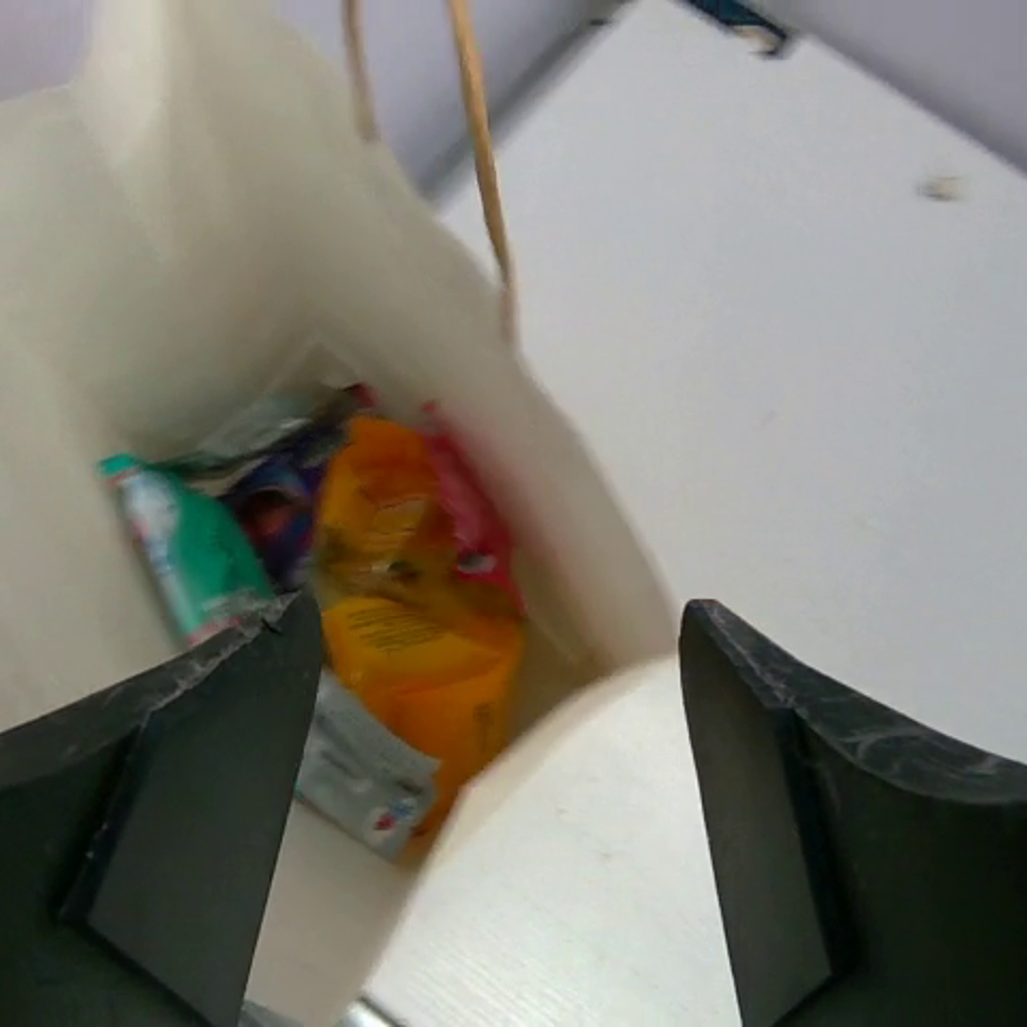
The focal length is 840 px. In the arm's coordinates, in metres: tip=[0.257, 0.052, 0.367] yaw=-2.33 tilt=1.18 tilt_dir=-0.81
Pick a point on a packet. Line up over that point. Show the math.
Packet: at (208, 572)
Where the gripper would land: (461, 700)
Error right in the picture ≈ -0.109 m
Error up in the picture ≈ 0.054 m
Picture right, in the arm's axes = (cos(yaw), sin(yaw)) = (cos(-2.33), sin(-2.33)) = (-0.688, -0.725)
Picture up, in the arm's axes = (-sin(yaw), cos(yaw)) = (0.725, -0.688)
Move = error right · picture right + error up · picture up = -0.109 · (-0.688, -0.725) + 0.054 · (0.725, -0.688) = (0.114, 0.042) m
Target = tip + move = (0.257, 0.052) + (0.114, 0.042) = (0.371, 0.094) m
Distance to move = √(0.114² + 0.042²) = 0.121 m
Lined up to begin with (within 0.02 m)? 0.121 ≥ 0.02, so no
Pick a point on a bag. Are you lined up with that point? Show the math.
Bag: at (112, 257)
Where the gripper would land: (461, 700)
Error right in the picture ≈ -0.129 m
Error up in the picture ≈ 0.145 m
Picture right, in the arm's axes = (cos(yaw), sin(yaw)) = (cos(-2.33), sin(-2.33)) = (-0.688, -0.725)
Picture up, in the arm's axes = (-sin(yaw), cos(yaw)) = (0.725, -0.688)
Move = error right · picture right + error up · picture up = -0.129 · (-0.688, -0.725) + 0.145 · (0.725, -0.688) = (0.194, -0.006) m
Target = tip + move = (0.257, 0.052) + (0.194, -0.006) = (0.451, 0.046) m
Distance to move = √(0.194² + (-0.006)²) = 0.194 m
Lined up (within 0.02 m)? 0.194 ≥ 0.02, so no
